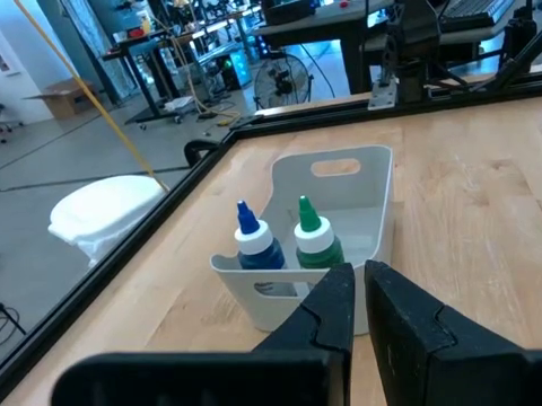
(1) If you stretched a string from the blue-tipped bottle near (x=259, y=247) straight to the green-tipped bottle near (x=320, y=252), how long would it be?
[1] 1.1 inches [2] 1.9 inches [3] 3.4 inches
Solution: 2
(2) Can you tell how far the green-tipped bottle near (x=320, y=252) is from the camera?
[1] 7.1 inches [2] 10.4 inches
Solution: 2
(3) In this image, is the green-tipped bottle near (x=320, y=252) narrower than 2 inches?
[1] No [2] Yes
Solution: 2
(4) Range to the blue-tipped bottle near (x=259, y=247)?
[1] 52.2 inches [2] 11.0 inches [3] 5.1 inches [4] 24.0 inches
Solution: 2
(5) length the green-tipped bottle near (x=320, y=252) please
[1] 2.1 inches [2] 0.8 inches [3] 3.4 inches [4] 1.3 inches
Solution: 1
